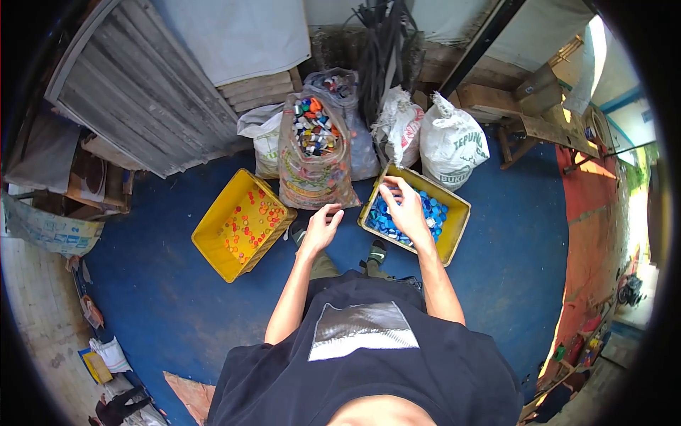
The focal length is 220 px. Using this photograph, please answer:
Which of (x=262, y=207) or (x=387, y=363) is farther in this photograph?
(x=262, y=207)

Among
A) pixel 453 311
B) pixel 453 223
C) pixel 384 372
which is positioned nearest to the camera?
pixel 384 372

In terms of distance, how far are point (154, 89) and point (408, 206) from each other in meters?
1.20

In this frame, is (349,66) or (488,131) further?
(488,131)

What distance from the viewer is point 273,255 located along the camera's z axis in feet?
5.03

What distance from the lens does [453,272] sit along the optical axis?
1.42 meters

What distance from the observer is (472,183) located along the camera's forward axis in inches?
56.66

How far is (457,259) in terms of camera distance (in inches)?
55.99

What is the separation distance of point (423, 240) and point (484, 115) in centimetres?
173.1

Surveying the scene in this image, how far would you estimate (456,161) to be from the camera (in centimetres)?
97.2

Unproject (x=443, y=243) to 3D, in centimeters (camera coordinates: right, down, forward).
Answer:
(73.4, 19.6, 131.3)

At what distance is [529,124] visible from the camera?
3.059ft

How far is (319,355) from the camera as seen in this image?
0.803ft

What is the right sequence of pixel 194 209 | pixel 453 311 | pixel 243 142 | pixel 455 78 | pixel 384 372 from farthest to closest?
pixel 194 209 → pixel 243 142 → pixel 455 78 → pixel 453 311 → pixel 384 372

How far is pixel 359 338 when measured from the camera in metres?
0.26

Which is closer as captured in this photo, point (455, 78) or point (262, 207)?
point (455, 78)

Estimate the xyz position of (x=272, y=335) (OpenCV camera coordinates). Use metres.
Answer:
(-0.132, 0.264, 0.411)

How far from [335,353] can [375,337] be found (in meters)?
0.06

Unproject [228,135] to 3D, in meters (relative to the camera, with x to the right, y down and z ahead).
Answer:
(-0.722, -0.538, 1.303)

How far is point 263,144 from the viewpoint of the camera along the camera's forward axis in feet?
3.78

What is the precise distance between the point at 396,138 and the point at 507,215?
4.452ft

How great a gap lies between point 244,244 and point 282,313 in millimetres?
1237

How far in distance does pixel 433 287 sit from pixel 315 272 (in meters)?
0.52
